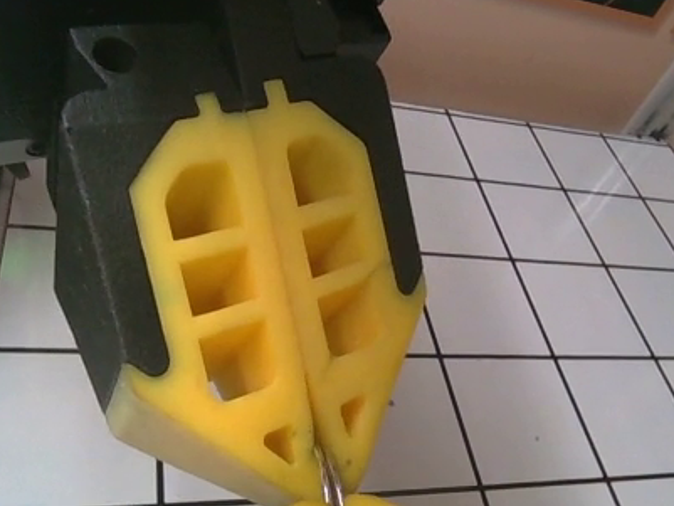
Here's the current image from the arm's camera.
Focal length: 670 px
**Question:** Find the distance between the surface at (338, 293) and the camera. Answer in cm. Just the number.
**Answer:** 10.5

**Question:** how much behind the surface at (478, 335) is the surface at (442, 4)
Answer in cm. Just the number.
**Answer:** 19.0

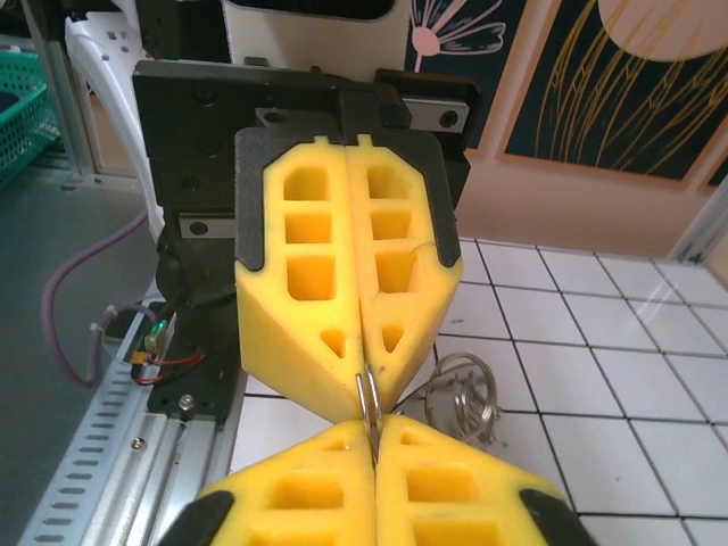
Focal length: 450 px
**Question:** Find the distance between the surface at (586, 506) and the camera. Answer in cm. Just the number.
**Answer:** 39.2

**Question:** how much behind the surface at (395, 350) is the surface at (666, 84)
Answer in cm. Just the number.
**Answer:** 53.4

